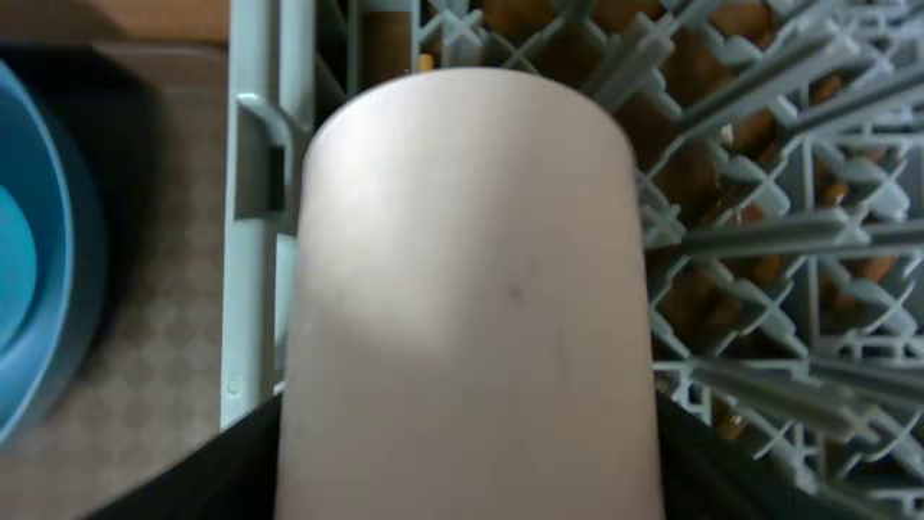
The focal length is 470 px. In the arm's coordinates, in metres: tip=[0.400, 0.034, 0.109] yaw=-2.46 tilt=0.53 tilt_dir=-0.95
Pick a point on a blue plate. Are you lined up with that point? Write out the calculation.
Blue plate: pixel (52, 231)
Spot straight below the gripper: (456, 429)
Gap right in the picture ≈ -0.172 m
Gap up in the picture ≈ 0.055 m
Picture right, in the arm's axes = (cos(yaw), sin(yaw)) = (cos(-2.46), sin(-2.46)) = (-0.777, -0.630)
Picture up, in the arm's axes = (-sin(yaw), cos(yaw)) = (0.630, -0.777)
Move = gap right · picture right + gap up · picture up = -0.172 · (-0.777, -0.630) + 0.055 · (0.630, -0.777) = (0.168, 0.066) m
Goal = tip + move = (0.400, 0.034) + (0.168, 0.066) = (0.568, 0.100) m
Distance to move = √(0.168² + 0.066²) = 0.180 m
Lined up (within 0.02 m)? 0.180 ≥ 0.02, so no
